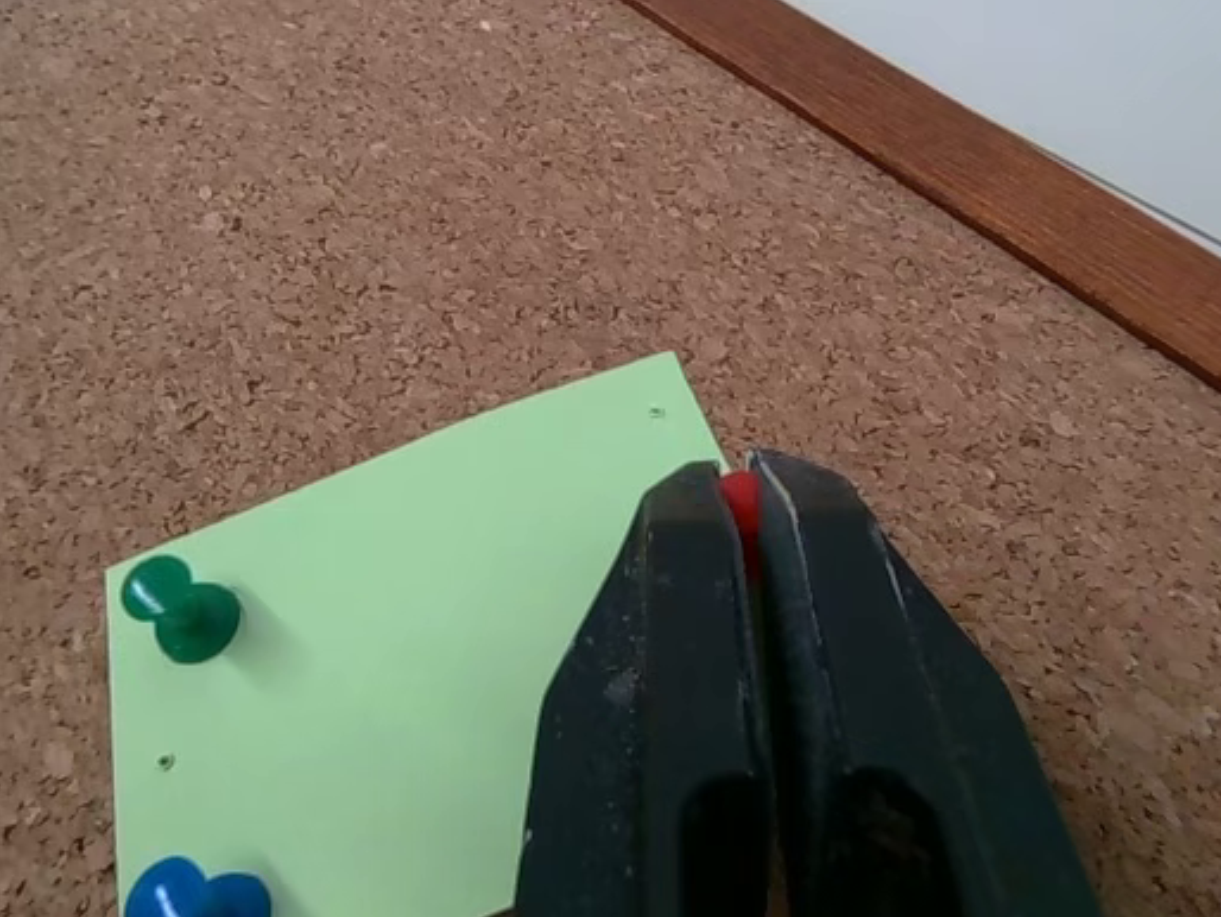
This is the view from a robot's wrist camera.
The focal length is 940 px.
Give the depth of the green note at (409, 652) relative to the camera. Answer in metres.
0.099 m
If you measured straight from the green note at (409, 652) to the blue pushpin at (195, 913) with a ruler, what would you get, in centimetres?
2.9 cm
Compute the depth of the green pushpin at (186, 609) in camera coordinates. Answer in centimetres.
9.6 cm
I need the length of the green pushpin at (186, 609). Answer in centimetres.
1.3 cm
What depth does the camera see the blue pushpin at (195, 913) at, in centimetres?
8.1 cm
